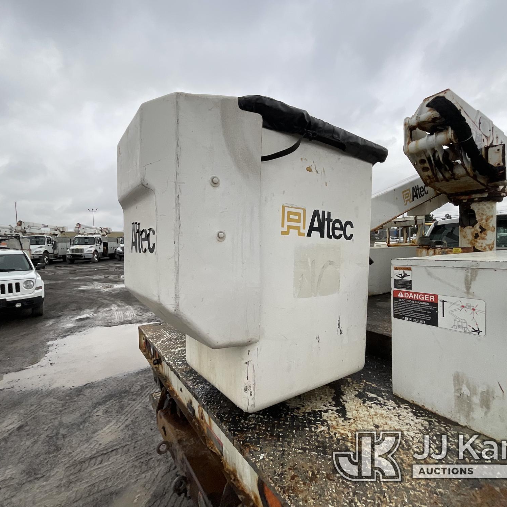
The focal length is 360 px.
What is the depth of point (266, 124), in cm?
140.8
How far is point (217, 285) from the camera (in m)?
1.342
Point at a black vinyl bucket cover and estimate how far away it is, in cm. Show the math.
Position in the image: (311, 127)
Edge pixels: (239, 98), (385, 157)
Size in pixels = √((385 - 239)² + (157 - 98)²) = 157 px
Physical size ≈ 64.3 cm
Distance from the camera = focal length · physical size / size in pixels = 360 · 64.3 / 157 = 147.4 cm
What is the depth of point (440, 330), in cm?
148.2
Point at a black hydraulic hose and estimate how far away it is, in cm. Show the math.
Position in the image: (465, 137)
Edge pixels: (436, 96), (496, 180)
Size in pixels = √((496 - 436)² + (180 - 96)²) = 103 px
Physical size ≈ 55.7 cm
Distance from the camera = focal length · physical size / size in pixels = 360 · 55.7 / 103 = 194.7 cm
